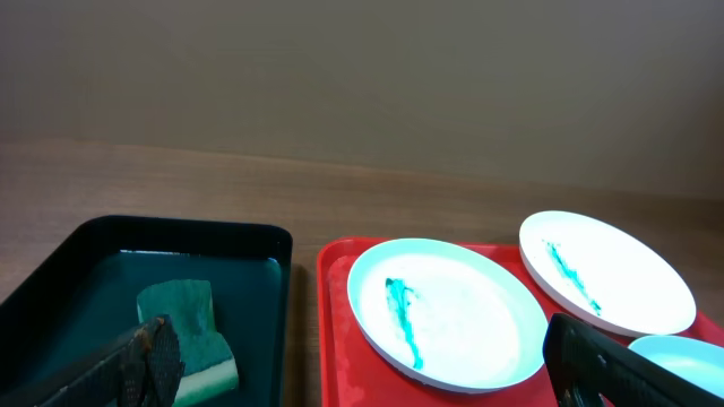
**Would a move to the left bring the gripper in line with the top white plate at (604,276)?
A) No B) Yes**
A)

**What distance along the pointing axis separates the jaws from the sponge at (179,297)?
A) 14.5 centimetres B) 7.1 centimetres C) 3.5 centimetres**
A)

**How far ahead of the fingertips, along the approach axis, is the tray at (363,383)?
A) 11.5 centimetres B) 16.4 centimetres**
A)

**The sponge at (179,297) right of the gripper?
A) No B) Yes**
A)

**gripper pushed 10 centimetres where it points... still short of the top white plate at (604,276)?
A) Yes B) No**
A)

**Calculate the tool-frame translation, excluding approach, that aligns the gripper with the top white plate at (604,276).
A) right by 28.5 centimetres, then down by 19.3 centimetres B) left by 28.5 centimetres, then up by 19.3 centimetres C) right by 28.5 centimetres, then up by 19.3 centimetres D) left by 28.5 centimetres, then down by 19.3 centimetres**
A)

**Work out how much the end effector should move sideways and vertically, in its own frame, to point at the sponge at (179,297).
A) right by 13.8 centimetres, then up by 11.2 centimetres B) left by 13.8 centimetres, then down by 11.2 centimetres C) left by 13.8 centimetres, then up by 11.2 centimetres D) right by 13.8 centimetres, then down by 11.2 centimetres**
B)

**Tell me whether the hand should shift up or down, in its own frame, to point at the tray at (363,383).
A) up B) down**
B)

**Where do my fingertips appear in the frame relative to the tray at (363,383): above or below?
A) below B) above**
B)

